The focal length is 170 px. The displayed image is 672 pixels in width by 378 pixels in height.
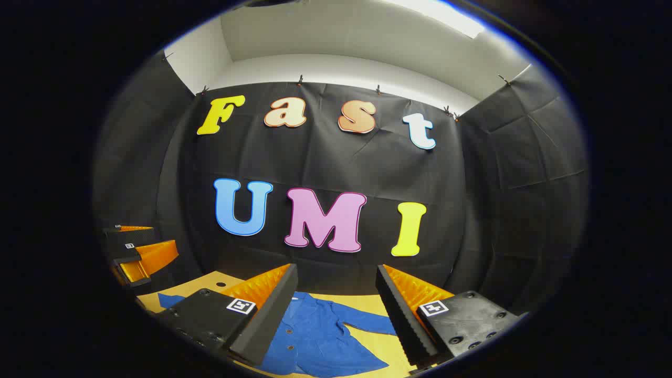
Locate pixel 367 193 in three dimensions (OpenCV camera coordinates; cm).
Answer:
(13.1, 0.2, 72.4)

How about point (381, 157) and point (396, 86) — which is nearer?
point (381, 157)

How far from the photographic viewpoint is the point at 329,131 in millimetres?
757

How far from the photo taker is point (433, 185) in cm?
76.7

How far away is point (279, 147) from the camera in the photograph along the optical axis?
727mm

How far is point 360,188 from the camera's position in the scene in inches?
28.53

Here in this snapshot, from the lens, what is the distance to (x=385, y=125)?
79.8 centimetres

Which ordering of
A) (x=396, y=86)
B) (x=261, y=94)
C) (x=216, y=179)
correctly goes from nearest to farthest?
(x=216, y=179), (x=261, y=94), (x=396, y=86)

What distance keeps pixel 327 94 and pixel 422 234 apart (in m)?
0.995

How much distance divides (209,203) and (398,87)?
4.697 feet

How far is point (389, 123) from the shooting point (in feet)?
2.640

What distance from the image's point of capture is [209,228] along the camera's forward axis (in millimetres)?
651

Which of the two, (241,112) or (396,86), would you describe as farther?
(396,86)

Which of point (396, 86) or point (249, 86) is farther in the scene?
point (396, 86)

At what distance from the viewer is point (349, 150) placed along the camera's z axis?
749 millimetres

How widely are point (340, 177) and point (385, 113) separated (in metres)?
0.509

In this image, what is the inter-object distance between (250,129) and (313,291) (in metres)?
0.979

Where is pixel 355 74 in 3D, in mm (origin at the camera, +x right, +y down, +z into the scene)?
(126, -949, 888)

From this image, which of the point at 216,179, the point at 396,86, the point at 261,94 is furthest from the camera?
the point at 396,86

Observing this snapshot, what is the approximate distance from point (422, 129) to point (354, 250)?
83.3 centimetres

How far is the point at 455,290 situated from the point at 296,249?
0.935 m

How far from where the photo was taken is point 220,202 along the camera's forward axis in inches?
26.18

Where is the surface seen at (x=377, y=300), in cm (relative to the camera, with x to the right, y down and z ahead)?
(20.1, 60.8, 66.9)
